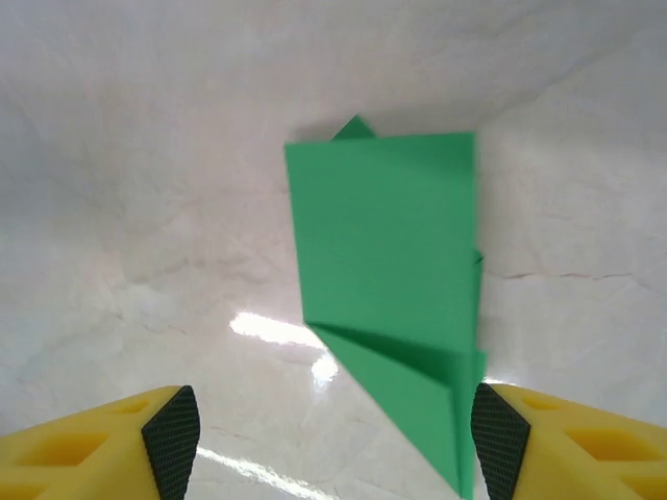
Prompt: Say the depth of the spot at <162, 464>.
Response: roughly 3.0 inches

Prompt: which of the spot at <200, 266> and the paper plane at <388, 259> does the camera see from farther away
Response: the spot at <200, 266>

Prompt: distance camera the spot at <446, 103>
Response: roughly 7.4 inches

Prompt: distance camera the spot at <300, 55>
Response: roughly 8.0 inches

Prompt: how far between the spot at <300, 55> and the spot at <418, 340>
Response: roughly 6.0 inches

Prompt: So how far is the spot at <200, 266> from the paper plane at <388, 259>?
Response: roughly 4.5 inches

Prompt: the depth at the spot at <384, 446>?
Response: roughly 9.1 inches

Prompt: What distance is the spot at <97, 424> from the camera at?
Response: roughly 2.8 inches

